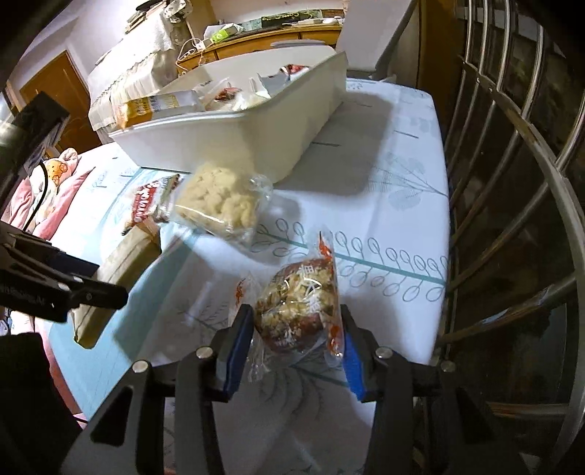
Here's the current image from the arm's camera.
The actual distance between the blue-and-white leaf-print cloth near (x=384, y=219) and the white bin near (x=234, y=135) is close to 137 millimetres.
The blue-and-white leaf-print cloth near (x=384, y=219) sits 175 millimetres from the camera.
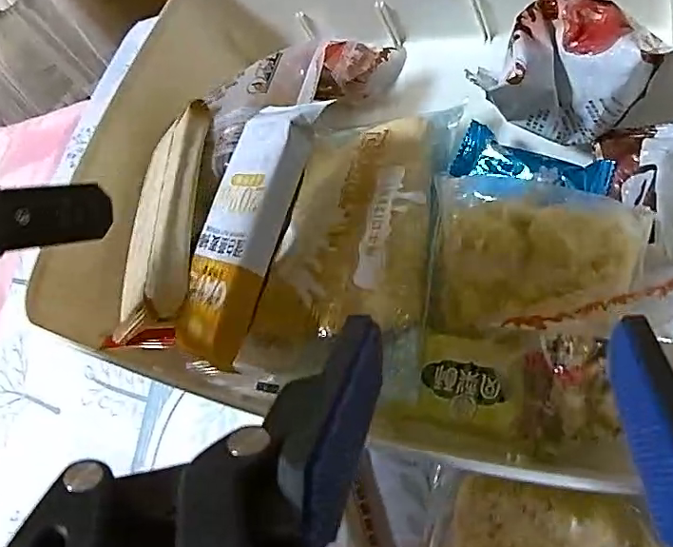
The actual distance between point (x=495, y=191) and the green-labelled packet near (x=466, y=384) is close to 82 millimetres.
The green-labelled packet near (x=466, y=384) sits 221 millimetres from the camera.
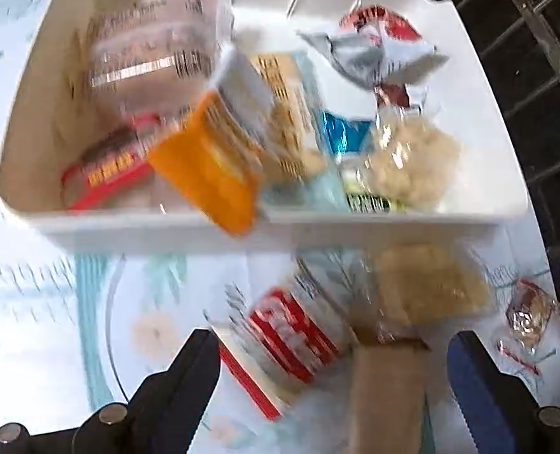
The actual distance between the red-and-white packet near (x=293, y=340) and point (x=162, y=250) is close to 98 millimetres.
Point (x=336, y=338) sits 251 millimetres from the camera.
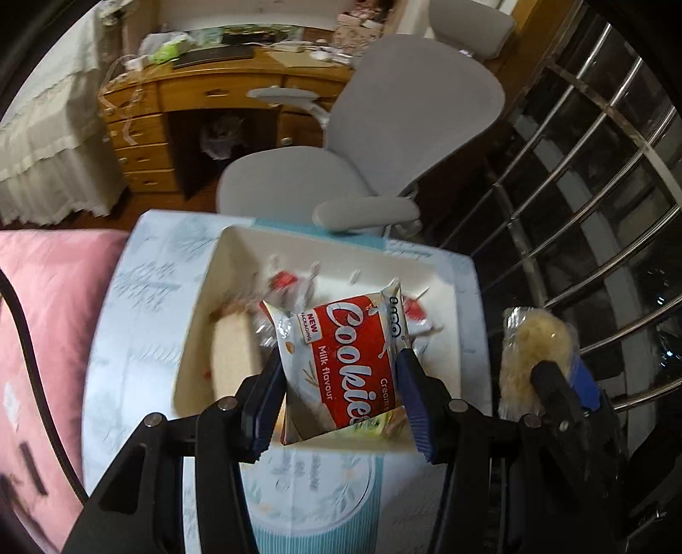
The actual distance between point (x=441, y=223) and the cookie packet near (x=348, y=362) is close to 884 millimetres.
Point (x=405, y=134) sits 552 millimetres from the camera.
